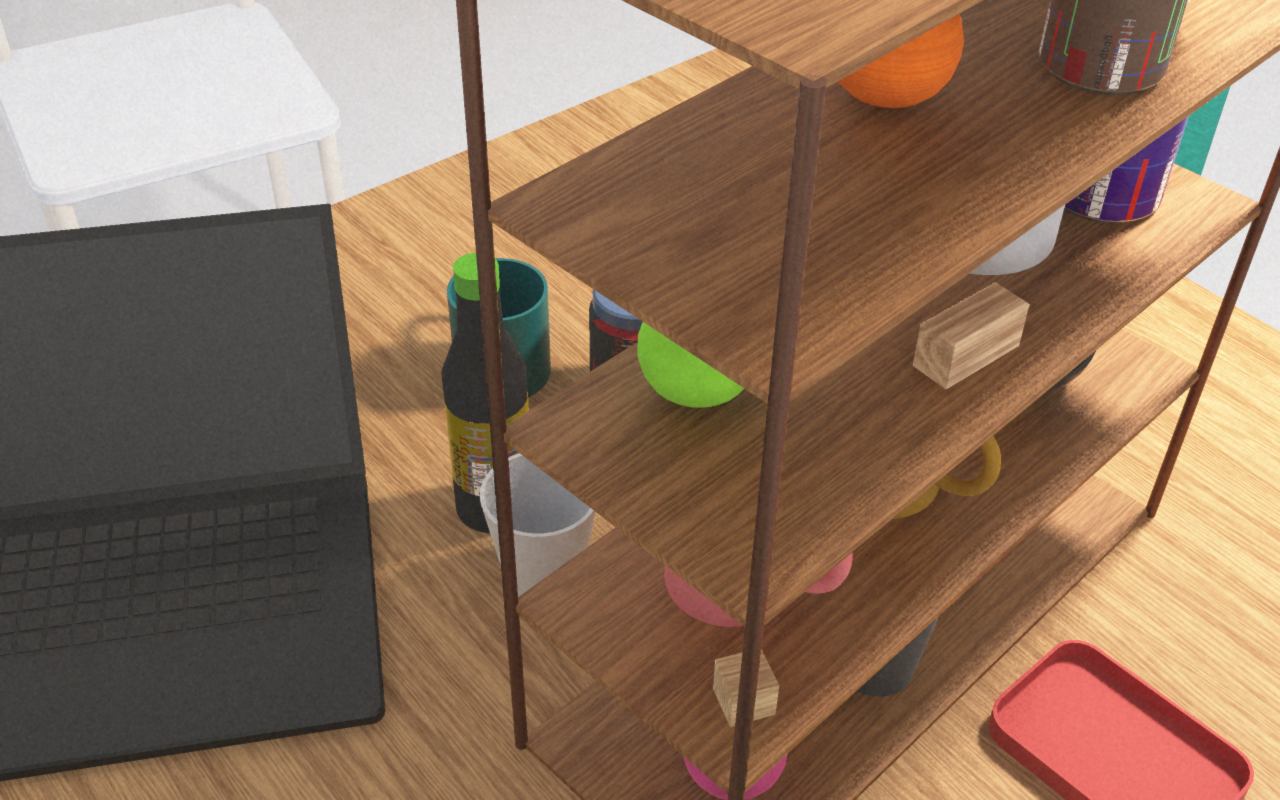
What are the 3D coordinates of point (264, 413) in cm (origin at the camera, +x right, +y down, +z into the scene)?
(-28.7, 1.0, 109.6)

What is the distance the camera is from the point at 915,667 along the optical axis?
3.179 ft

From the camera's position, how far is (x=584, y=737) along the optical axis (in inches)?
37.41

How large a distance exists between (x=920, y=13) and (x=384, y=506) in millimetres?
706

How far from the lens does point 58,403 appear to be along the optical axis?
3.511 feet

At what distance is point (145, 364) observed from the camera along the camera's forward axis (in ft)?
3.533

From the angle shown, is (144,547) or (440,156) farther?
(440,156)

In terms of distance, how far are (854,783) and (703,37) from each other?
582mm

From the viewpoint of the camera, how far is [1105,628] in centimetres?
103.0

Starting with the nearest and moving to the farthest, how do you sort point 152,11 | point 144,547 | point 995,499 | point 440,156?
1. point 995,499
2. point 144,547
3. point 440,156
4. point 152,11

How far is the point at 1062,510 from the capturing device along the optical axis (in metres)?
1.106

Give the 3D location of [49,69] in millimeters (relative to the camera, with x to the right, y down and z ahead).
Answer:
(-894, -500, 2175)

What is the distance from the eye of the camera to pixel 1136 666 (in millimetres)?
1005

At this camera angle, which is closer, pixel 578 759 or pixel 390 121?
pixel 578 759

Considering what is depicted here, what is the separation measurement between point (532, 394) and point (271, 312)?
0.229 m

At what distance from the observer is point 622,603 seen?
85.2cm

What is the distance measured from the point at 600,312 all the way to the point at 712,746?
43.4 centimetres
